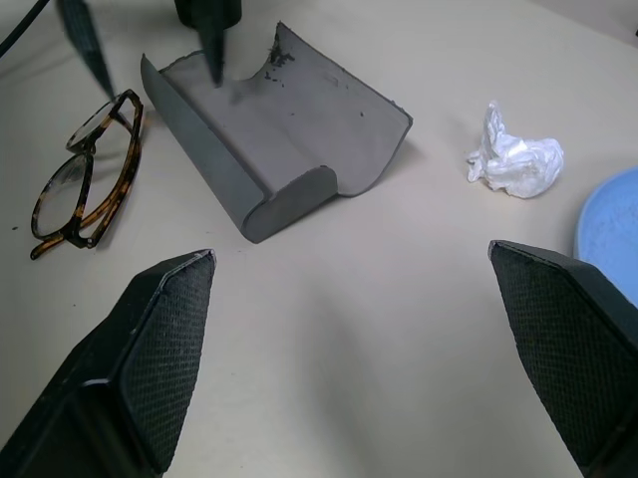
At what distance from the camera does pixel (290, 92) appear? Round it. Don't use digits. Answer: thirty centimetres
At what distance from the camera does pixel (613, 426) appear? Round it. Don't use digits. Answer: six centimetres
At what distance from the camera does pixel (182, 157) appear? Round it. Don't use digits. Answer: twenty-five centimetres
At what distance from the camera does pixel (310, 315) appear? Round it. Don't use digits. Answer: eighteen centimetres
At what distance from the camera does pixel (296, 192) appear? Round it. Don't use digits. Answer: twenty-one centimetres
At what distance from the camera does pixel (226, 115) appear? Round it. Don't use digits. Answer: twenty-eight centimetres
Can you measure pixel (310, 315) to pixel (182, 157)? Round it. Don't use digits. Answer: fourteen centimetres
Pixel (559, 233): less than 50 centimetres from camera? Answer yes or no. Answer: yes
